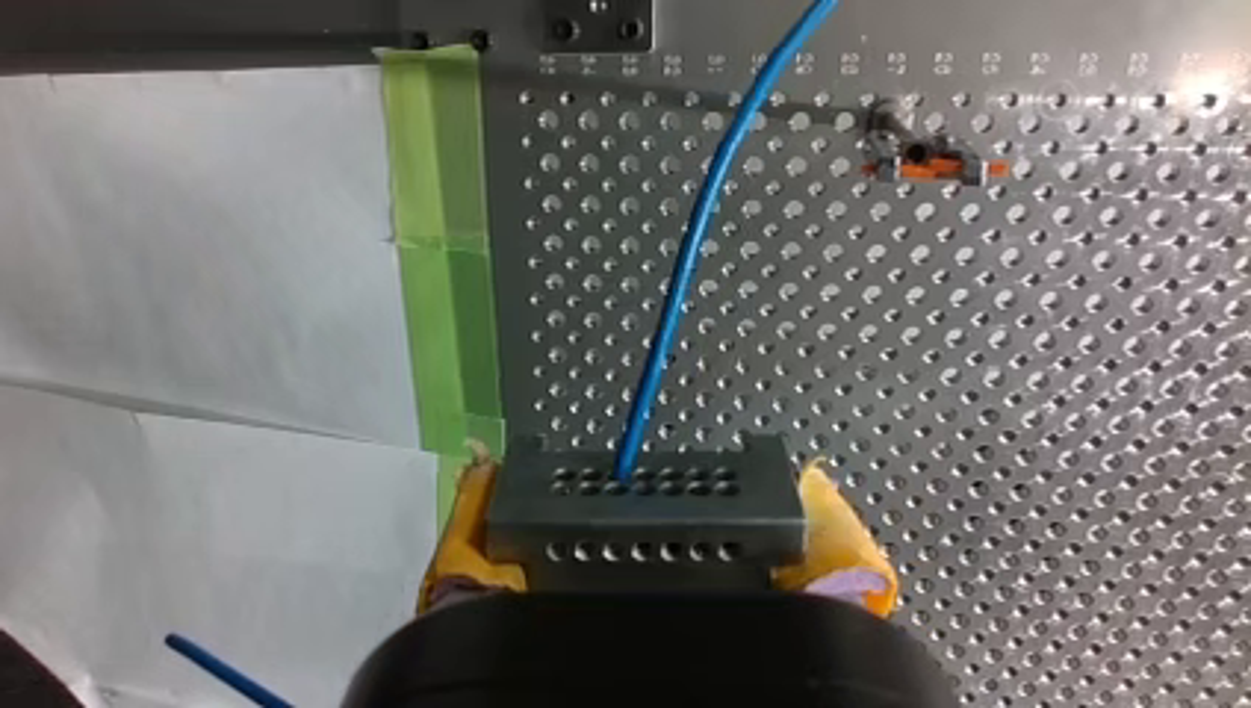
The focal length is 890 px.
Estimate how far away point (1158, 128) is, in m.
0.386
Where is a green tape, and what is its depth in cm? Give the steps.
Location: (432, 89)
Opposite edges: (429, 52), (458, 464)
Size in pixels = √((458 − 429)² + (464 − 52)²) = 413 px
Physical size ≈ 22.0 cm
Depth = focal length × physical size ÷ size in pixels = 890 × 22.0 ÷ 413 = 47.4 cm
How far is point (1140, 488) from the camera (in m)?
0.442
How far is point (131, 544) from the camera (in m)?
0.592
